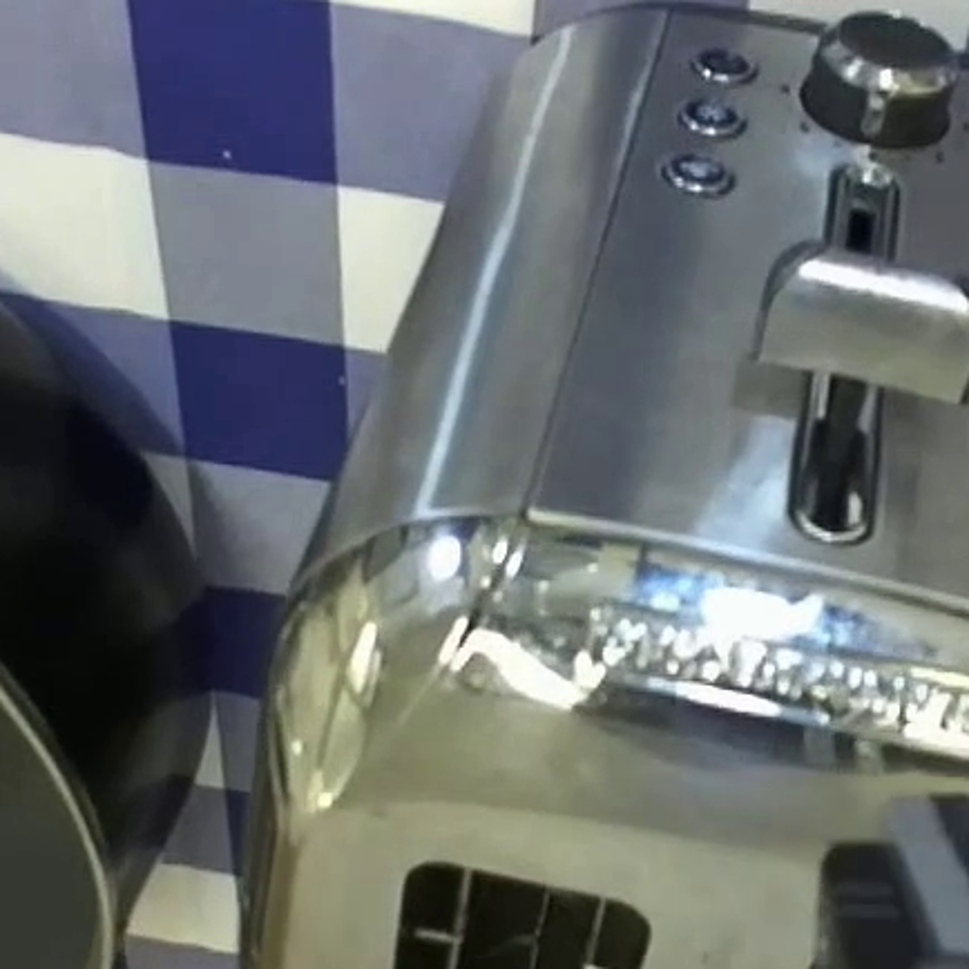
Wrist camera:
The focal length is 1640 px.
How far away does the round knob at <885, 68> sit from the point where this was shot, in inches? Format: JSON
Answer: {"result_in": 10.9}
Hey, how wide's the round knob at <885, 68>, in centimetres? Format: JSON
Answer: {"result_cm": 2.4}
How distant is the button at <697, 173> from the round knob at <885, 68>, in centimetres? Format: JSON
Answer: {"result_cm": 3.7}
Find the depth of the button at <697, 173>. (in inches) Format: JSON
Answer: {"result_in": 10.7}
